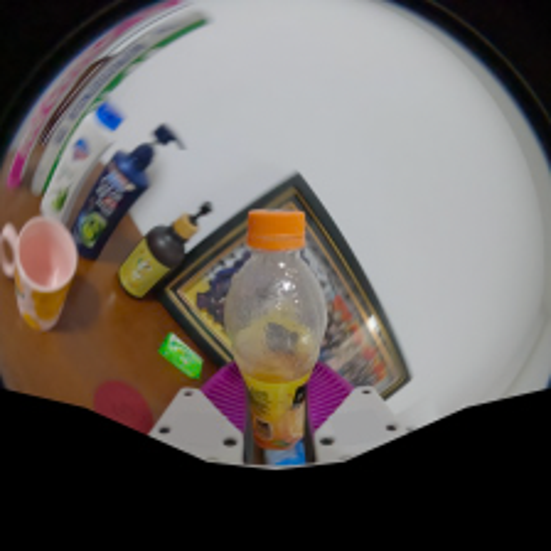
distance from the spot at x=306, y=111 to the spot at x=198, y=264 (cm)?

40.4 cm

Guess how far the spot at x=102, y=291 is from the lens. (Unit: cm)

25.9 cm

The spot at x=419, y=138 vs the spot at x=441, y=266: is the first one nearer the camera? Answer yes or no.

yes

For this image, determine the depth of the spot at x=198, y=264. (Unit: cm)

37.4 cm

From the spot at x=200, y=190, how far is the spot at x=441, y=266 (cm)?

64.2 cm

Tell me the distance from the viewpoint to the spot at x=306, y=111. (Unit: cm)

37.5 cm

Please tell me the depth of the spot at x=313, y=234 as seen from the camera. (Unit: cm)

39.6 cm

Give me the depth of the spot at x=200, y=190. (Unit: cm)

42.7 cm

